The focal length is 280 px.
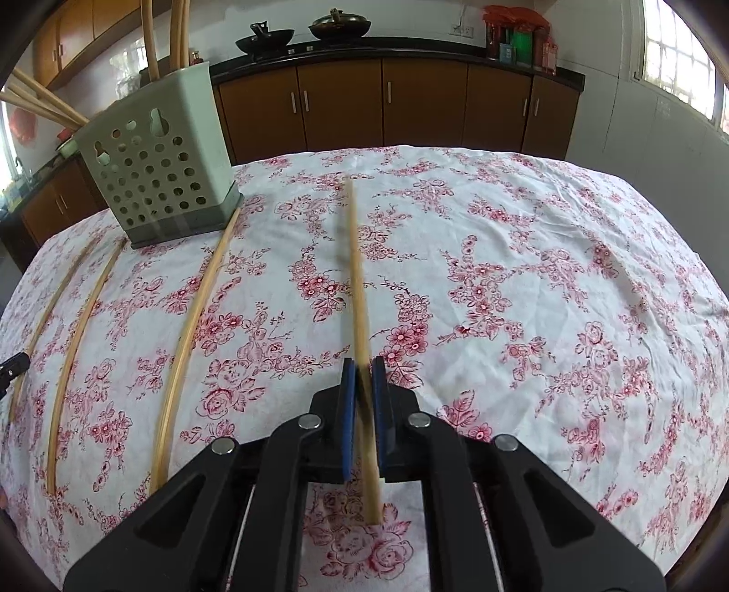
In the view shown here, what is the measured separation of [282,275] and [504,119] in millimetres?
1498

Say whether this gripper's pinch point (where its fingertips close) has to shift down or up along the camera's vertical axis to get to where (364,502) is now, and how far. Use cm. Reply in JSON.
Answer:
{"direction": "down", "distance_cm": 4.5}

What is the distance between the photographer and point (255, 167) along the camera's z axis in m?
0.291

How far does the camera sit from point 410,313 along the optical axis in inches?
5.89

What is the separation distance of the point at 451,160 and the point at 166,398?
34.6 centimetres

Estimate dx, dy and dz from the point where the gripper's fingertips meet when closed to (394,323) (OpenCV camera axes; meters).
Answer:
(0.015, -0.022, 0.016)

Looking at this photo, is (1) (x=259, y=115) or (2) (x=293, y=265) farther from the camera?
(1) (x=259, y=115)

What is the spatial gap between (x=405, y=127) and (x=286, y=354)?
1.338m

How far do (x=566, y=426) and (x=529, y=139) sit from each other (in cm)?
162.4

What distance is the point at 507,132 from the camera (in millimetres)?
1155

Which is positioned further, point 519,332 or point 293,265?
point 293,265

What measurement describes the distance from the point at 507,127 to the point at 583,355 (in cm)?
149.5

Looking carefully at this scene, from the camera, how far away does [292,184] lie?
0.833ft

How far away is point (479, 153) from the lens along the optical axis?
0.310m

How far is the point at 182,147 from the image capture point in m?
0.152

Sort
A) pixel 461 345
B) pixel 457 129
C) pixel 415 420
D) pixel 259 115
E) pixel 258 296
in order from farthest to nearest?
pixel 457 129 > pixel 259 115 > pixel 258 296 > pixel 461 345 > pixel 415 420

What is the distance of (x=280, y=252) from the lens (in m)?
0.189

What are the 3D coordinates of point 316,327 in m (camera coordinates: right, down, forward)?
(-0.025, 0.017, 0.146)

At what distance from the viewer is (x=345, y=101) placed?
3.422 ft

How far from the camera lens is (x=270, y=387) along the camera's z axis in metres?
0.124

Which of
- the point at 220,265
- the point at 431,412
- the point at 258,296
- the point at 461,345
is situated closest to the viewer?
the point at 431,412

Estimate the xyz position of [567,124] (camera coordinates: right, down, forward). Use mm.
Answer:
(1160, -982, 1062)

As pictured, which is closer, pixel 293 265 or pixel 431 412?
pixel 431 412

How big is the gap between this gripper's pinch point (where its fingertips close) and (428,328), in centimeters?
4.0

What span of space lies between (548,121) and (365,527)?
5.770 feet

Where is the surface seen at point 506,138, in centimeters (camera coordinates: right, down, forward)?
(75.6, -83.5, 118.0)

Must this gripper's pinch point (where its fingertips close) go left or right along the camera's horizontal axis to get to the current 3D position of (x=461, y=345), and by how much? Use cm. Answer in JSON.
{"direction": "right", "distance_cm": 4.8}
